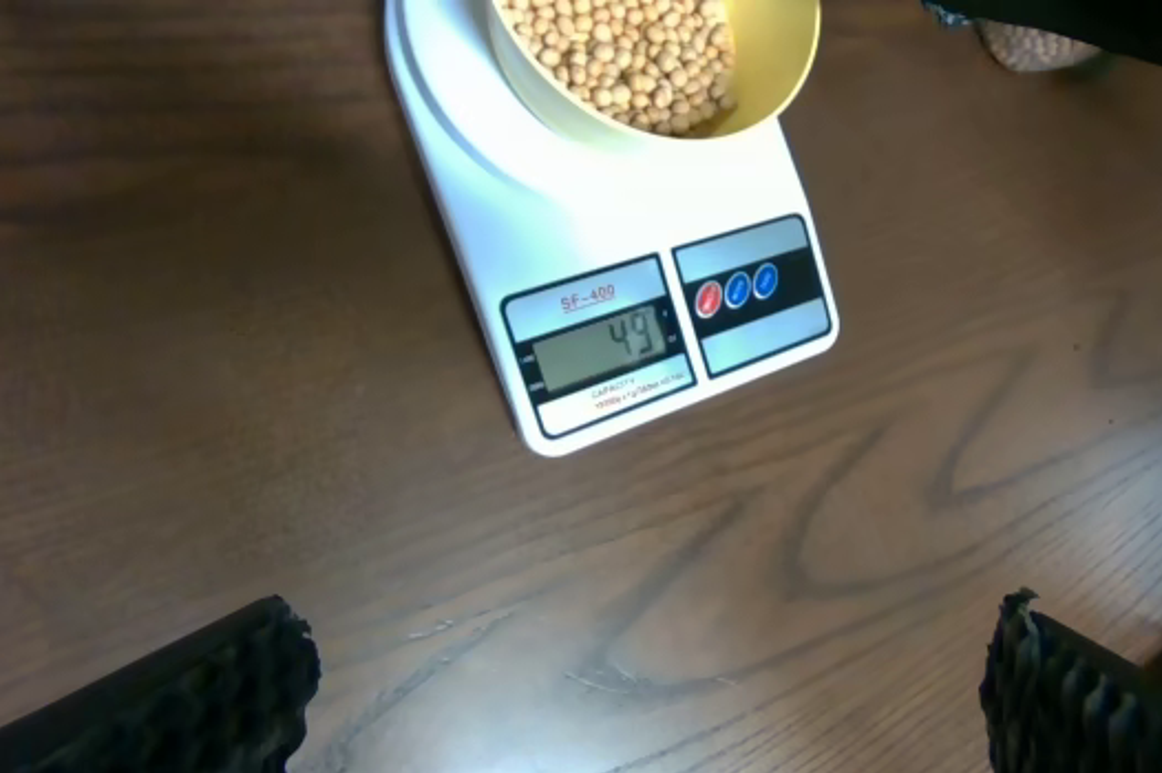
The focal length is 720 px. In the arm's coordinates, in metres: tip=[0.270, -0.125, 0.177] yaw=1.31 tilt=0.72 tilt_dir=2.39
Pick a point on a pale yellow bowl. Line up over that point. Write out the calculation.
Pale yellow bowl: at (761, 76)
Spot straight below the gripper: (458, 562)
Gap right in the picture ~ 0.089 m
Gap up in the picture ~ 0.179 m
Picture right, in the arm's axes = (cos(yaw), sin(yaw)) = (cos(1.31), sin(1.31)) = (0.258, 0.966)
Picture up, in the arm's axes = (-sin(yaw), cos(yaw)) = (-0.966, 0.258)
Move = gap right * picture right + gap up * picture up = 0.089 * (0.258, 0.966) + 0.179 * (-0.966, 0.258) = (-0.150, 0.132) m
New position = tip + move = (0.270, -0.125) + (-0.150, 0.132) = (0.120, 0.007) m
Distance to move = sqrt((-0.150)**2 + 0.132**2) = 0.200 m
Lined up to begin with (within 0.02 m)? 0.200 >= 0.02, so no
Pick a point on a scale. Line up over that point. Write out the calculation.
Scale: at (641, 255)
Spot straight below the gripper: (458, 562)
Gap right in the picture ~ 0.061 m
Gap up in the picture ~ 0.121 m
Picture right, in the arm's axes = (cos(yaw), sin(yaw)) = (cos(1.31), sin(1.31)) = (0.258, 0.966)
Picture up, in the arm's axes = (-sin(yaw), cos(yaw)) = (-0.966, 0.258)
Move = gap right * picture right + gap up * picture up = 0.061 * (0.258, 0.966) + 0.121 * (-0.966, 0.258) = (-0.101, 0.090) m
New position = tip + move = (0.270, -0.125) + (-0.101, 0.090) = (0.169, -0.035) m
Distance to move = sqrt((-0.101)**2 + 0.090**2) = 0.135 m
Lined up to begin with (within 0.02 m)? 0.135 >= 0.02, so no
